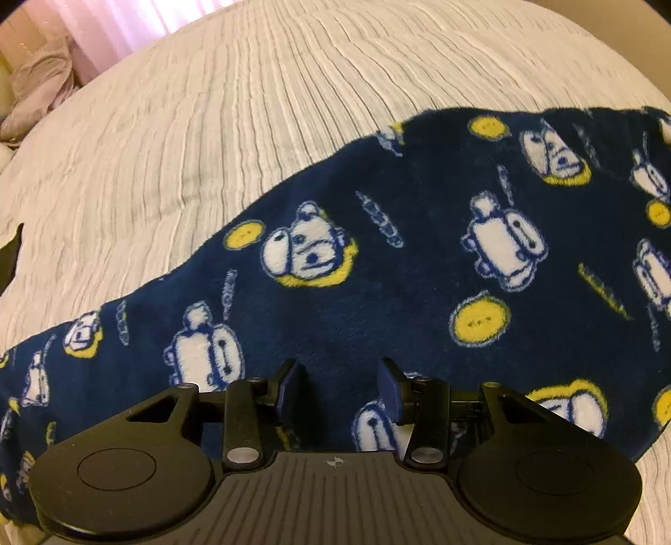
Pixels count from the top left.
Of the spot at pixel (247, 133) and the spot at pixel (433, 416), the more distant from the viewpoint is the spot at pixel (247, 133).
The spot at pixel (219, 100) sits 33.8 centimetres from the camera.
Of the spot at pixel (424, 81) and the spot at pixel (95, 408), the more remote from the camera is the spot at pixel (424, 81).
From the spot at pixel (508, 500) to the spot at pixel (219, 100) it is 45.0 centimetres.
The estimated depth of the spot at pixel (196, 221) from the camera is 24.9 centimetres.
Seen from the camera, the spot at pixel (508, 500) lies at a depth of 4.0 centimetres.
